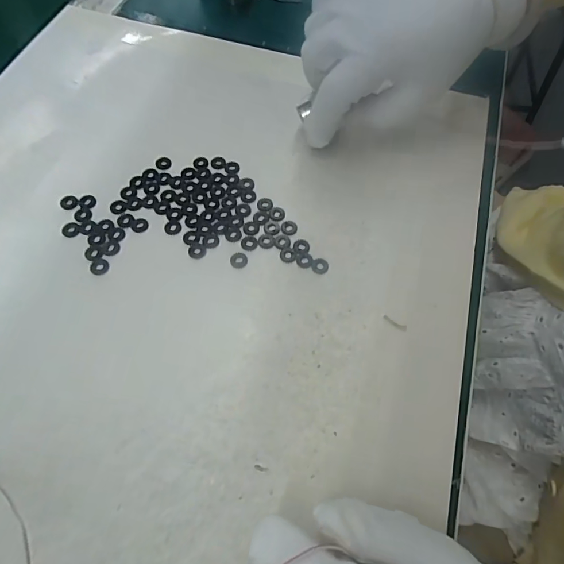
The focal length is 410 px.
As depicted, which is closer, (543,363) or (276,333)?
(276,333)

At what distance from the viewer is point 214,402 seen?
22.7cm

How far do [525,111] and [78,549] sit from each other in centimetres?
133.2

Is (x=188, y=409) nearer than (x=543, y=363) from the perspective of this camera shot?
Yes

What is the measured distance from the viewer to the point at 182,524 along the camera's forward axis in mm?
205

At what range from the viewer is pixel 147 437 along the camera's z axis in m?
0.222

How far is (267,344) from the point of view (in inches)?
9.47

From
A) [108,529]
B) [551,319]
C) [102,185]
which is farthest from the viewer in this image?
[102,185]

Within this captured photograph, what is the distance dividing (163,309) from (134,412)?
0.058 m

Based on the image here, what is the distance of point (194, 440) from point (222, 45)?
0.319m

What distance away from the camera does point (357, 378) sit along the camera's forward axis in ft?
0.751

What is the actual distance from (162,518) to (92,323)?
0.112m

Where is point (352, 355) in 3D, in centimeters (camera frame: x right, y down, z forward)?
(4.2, 4.2, 23.5)

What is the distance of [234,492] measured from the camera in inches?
8.28

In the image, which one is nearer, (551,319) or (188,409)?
(188,409)

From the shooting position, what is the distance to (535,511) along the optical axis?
31.0cm

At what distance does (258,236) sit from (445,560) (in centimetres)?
19.7

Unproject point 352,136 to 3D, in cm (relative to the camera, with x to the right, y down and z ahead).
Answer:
(5.4, -11.0, 29.8)

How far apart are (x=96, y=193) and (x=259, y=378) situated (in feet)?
0.558

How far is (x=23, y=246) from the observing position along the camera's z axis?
27.2 cm

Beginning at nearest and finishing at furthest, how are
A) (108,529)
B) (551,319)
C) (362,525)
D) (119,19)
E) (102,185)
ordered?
(362,525)
(108,529)
(551,319)
(102,185)
(119,19)

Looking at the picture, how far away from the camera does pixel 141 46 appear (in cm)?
35.9

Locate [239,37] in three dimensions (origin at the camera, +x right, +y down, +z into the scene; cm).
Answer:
(-3.6, -21.7, 35.7)
